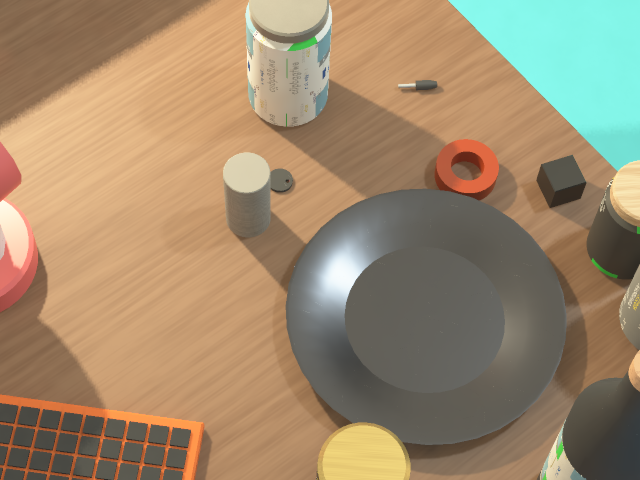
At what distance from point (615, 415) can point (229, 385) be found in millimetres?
386

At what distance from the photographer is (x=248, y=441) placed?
1287 mm

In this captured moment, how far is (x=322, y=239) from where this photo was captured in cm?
136.1

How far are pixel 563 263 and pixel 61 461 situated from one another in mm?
492

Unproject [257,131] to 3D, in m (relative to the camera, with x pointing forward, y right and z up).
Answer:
(1.434, -0.061, 0.105)

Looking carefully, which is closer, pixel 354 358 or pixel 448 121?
pixel 354 358

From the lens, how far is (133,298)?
53.07 inches

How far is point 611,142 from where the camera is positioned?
89.38 inches

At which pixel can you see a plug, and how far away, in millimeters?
(420, 85), 1453 millimeters

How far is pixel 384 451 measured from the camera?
1171mm

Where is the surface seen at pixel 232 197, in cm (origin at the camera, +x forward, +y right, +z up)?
(132.0, -7.8, 3.8)

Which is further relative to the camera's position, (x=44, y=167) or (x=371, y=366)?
(x=44, y=167)

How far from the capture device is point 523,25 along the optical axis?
7.768ft

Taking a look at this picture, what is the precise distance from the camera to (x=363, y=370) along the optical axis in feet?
4.315

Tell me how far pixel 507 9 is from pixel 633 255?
3.708 feet

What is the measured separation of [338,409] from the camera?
1283 mm

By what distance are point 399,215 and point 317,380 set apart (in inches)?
7.29
